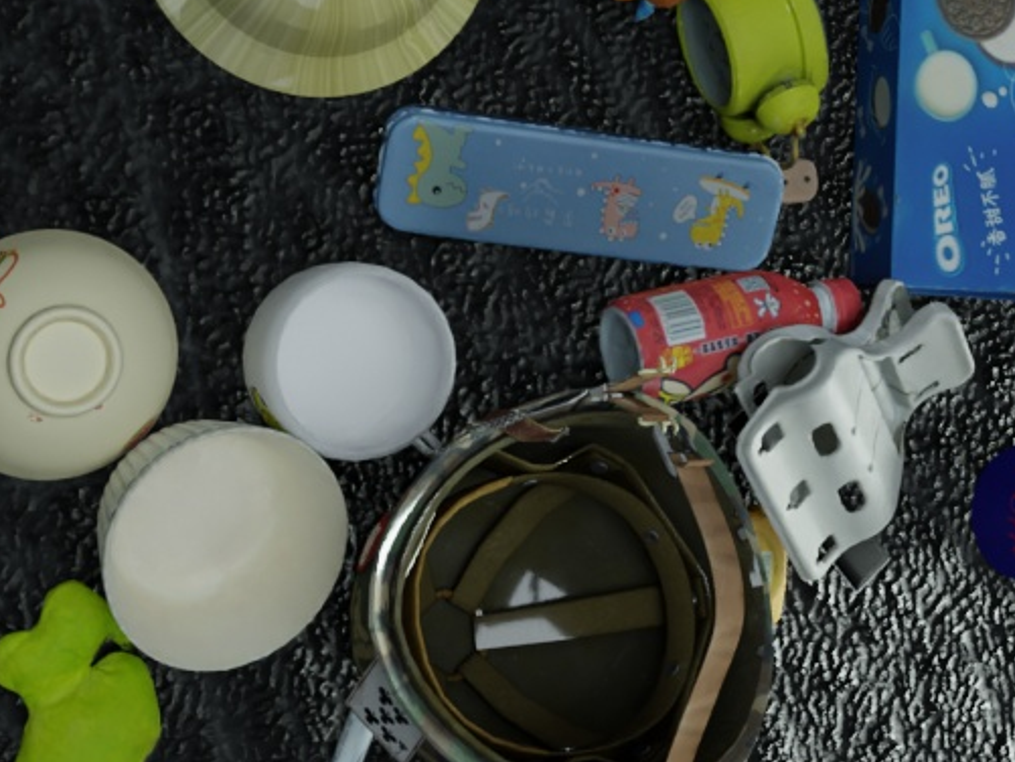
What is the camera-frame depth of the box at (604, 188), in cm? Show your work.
Edges: (377, 165), (778, 222)
Physical size parallel to the image plane ≈ 20.4 cm
Size in pixels = sqrt((778 - 377)^2 + (222 - 165)^2) = 405 px
Focal length ≈ 1860 px
Distance from the camera = focal length * physical size / size in pixels = 1860 * 20.4 / 405 = 93.7 cm
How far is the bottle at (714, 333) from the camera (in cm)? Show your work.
Edges: (600, 356), (864, 302)
Physical size parallel to the image plane ≈ 14.1 cm
Size in pixels = sqrt((864 - 600)^2 + (356 - 302)^2) = 269 px
Distance from the camera = focal length * physical size / size in pixels = 1860 * 14.1 / 269 = 97.5 cm
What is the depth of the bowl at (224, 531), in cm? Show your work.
Edges: (96, 528), (350, 528)
Physical size parallel to the image plane ≈ 11.8 cm
Size in pixels = 350 - 96 = 254 px
Distance from the camera = focal length * physical size / size in pixels = 1860 * 11.8 / 254 = 86.4 cm
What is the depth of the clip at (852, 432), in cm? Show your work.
Edges: (879, 282), (879, 571)
Physical size parallel to the image plane ≈ 14.9 cm
Size in pixels = 571 - 282 = 289 px
Distance from the camera = focal length * physical size / size in pixels = 1860 * 14.9 / 289 = 95.9 cm
